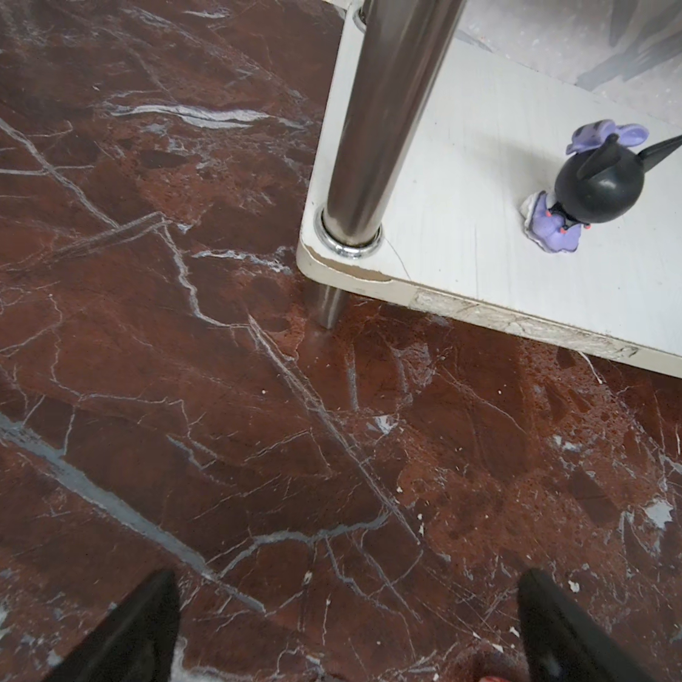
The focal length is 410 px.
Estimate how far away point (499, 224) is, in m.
0.207
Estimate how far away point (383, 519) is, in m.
0.199
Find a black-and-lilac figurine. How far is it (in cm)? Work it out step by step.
Location: (599, 183)
Opposite edges: (568, 145), (634, 204)
Size in the image = sqrt((634 - 568)**2 + (204 - 145)**2) = 89 px
Physical size ~ 3.7 cm
Distance = focal length * physical size / size in the image = 410 * 3.7 / 89 = 17.0 cm
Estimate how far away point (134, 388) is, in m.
0.194
